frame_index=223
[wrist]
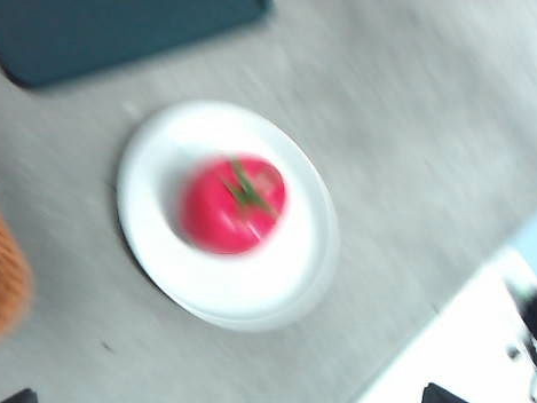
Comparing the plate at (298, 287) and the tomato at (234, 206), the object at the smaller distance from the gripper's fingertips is the tomato.
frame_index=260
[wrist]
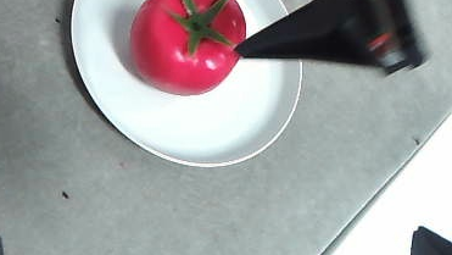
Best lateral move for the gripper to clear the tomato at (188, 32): right.
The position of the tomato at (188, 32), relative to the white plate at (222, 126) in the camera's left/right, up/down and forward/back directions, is 0.024 m to the left, 0.063 m up and 0.060 m back.
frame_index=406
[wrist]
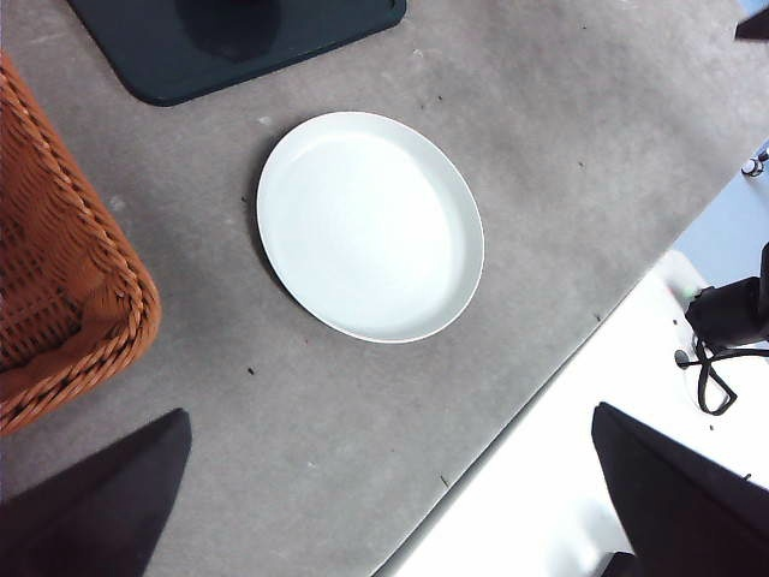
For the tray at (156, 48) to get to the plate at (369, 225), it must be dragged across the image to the right.
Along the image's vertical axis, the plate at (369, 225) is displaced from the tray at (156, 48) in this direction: down.
